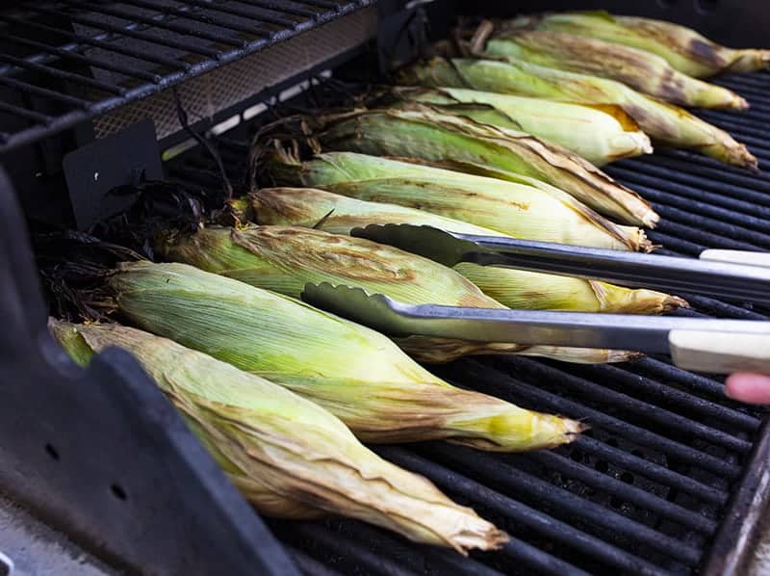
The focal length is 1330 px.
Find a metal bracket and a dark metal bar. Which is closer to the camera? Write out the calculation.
Metal bracket: pixel (111, 171), depth ≈ 74.6 cm
Dark metal bar: pixel (583, 412), depth ≈ 64.2 cm
Depths: 64.2 < 74.6
Answer: dark metal bar
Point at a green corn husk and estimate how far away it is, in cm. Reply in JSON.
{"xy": [351, 269], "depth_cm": 66.8}
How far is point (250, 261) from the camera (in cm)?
69.1
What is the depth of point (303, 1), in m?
0.718
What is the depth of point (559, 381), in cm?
67.0
